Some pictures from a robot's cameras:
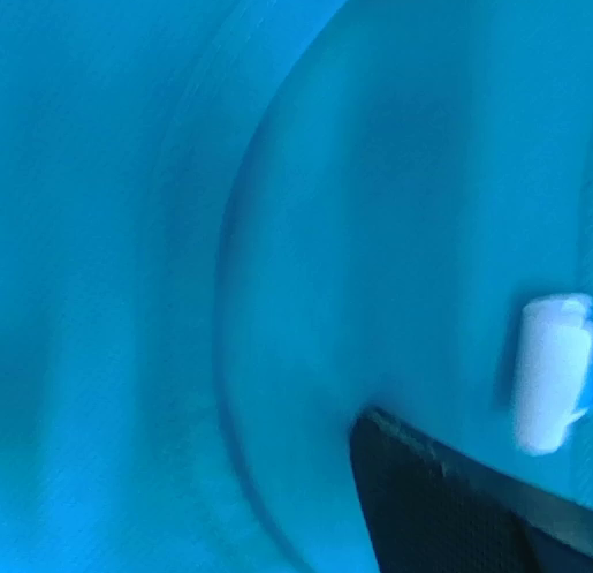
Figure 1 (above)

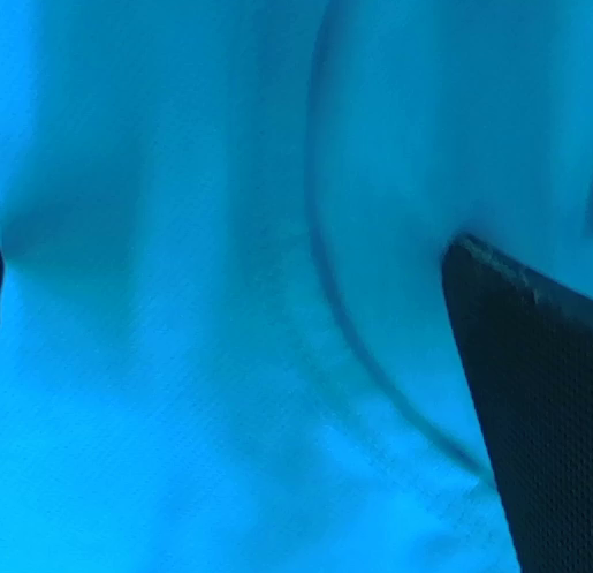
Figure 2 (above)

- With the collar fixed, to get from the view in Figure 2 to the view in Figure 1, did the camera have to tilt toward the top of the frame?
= yes
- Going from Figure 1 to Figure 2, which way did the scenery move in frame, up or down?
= up
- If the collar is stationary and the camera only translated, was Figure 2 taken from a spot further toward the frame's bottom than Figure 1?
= yes
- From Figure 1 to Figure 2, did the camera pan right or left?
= left
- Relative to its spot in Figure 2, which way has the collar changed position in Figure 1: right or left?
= left
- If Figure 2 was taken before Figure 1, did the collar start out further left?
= no
